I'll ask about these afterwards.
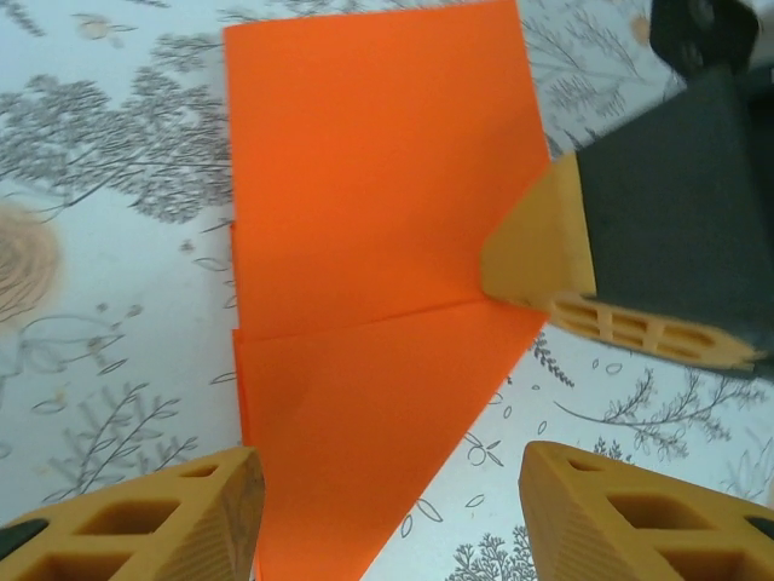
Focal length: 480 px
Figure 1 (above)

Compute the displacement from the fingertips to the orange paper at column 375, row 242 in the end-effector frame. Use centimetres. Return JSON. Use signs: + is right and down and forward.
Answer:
{"right_cm": -0.5, "down_cm": -2.1, "forward_cm": 7.1}
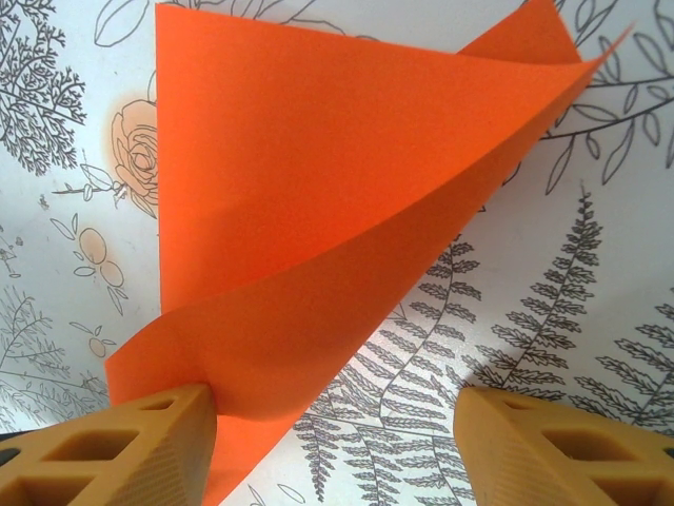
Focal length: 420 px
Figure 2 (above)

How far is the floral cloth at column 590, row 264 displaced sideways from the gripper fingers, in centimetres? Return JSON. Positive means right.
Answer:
{"right_cm": 4.2}
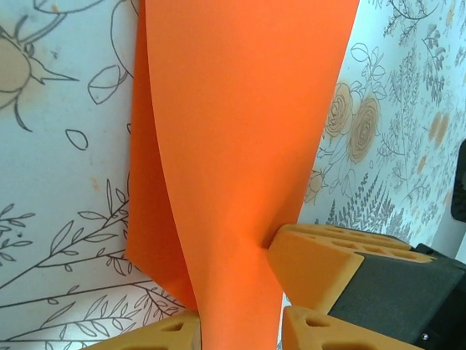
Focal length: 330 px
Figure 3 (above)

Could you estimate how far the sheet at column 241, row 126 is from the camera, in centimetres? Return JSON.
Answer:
{"result_cm": 11.4}
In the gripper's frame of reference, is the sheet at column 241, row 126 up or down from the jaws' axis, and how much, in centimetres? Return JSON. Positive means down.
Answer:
{"down_cm": -4.6}
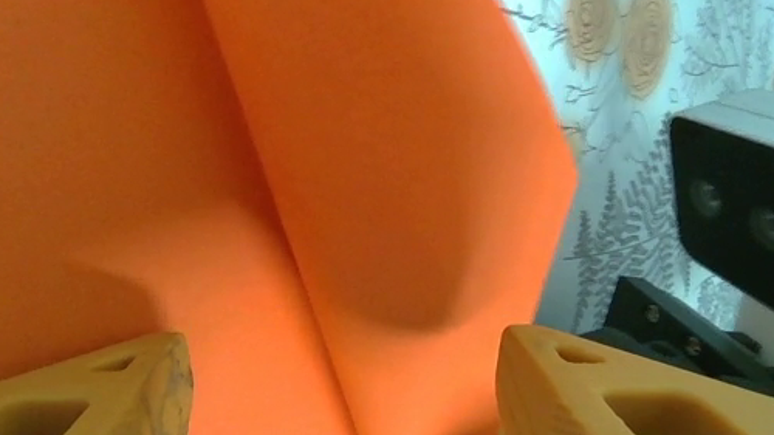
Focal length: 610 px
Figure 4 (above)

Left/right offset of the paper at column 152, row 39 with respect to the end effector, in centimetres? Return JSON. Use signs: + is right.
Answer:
{"right_cm": -2.8}
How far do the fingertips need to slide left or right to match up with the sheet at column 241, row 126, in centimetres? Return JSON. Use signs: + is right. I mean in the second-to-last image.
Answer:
{"right_cm": -0.1}
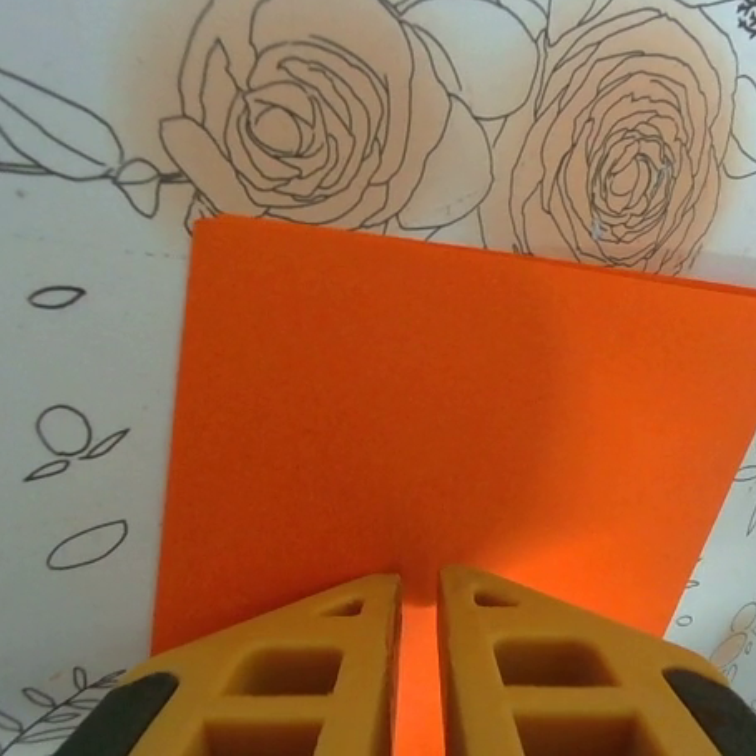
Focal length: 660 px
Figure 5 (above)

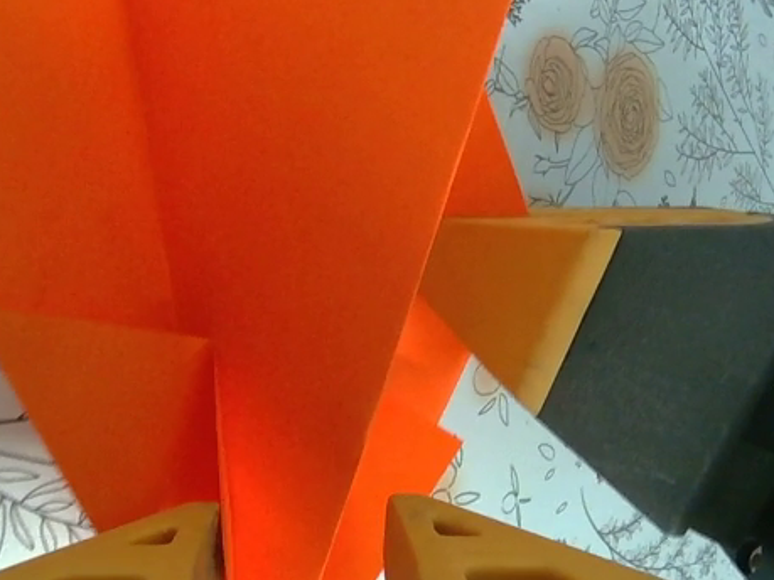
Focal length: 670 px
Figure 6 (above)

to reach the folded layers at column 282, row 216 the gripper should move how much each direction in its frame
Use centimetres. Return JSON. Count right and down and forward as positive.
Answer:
{"right_cm": -0.3, "down_cm": -4.0, "forward_cm": 1.9}
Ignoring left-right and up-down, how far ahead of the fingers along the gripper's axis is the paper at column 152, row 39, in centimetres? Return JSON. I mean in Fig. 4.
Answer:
{"result_cm": 1.5}
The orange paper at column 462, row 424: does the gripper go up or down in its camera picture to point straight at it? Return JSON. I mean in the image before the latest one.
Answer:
{"result": "up"}
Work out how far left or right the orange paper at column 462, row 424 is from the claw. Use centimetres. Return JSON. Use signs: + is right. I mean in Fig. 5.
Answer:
{"right_cm": 0.5}
